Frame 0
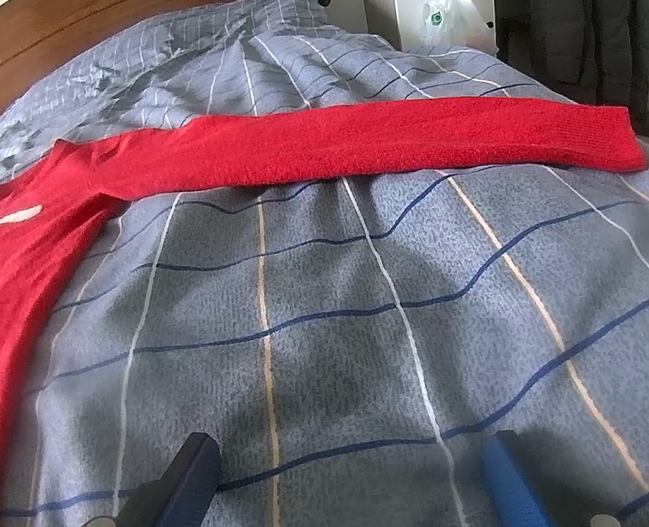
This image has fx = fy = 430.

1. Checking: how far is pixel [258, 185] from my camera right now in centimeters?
24.5 centimeters
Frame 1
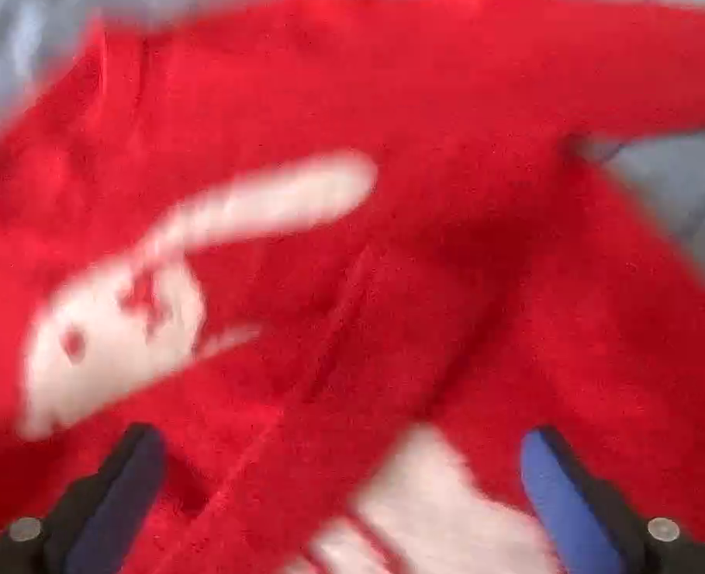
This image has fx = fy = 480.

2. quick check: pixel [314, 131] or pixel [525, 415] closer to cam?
Pixel [525, 415]
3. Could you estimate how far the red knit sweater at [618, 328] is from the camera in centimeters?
18.2 centimeters
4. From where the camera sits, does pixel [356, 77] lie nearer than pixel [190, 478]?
No
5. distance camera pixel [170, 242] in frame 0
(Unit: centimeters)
19.6 centimeters
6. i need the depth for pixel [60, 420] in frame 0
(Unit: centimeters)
12.7 centimeters
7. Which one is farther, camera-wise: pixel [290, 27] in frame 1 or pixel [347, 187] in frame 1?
Pixel [290, 27] in frame 1
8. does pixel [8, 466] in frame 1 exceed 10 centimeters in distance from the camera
Yes
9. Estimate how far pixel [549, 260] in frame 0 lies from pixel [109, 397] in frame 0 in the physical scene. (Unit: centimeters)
15.9 centimeters
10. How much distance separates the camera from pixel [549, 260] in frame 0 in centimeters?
13.9 centimeters
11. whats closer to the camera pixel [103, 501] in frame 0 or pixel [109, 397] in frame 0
Pixel [103, 501] in frame 0
